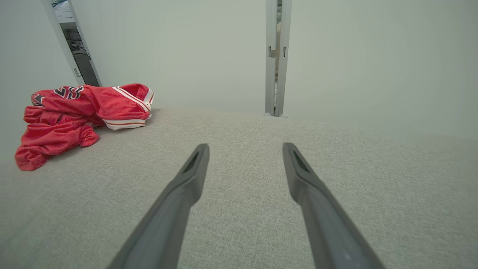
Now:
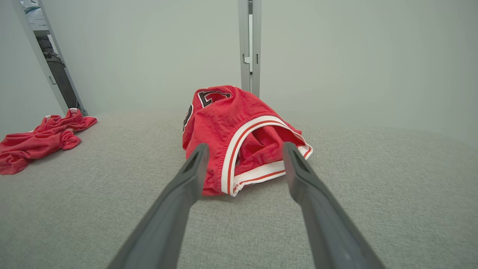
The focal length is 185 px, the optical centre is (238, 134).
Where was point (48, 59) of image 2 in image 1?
[76, 52]
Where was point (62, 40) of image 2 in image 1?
[87, 32]
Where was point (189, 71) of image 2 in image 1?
[211, 65]
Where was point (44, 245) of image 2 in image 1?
[52, 257]
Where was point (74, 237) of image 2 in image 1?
[82, 252]
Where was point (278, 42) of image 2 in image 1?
[309, 33]
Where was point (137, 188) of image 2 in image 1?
[152, 198]
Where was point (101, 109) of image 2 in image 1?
hidden
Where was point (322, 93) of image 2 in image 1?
[357, 91]
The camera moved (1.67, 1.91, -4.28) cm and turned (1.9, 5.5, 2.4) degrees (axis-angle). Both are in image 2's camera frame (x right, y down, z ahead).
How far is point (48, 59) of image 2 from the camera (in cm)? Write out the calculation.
In image 1: (76, 52)
Lens distortion: too large to triangulate
Depth ≈ 92.2 cm
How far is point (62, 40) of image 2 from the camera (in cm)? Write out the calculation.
In image 1: (87, 32)
Lens distortion: too large to triangulate
Depth ≈ 89.6 cm
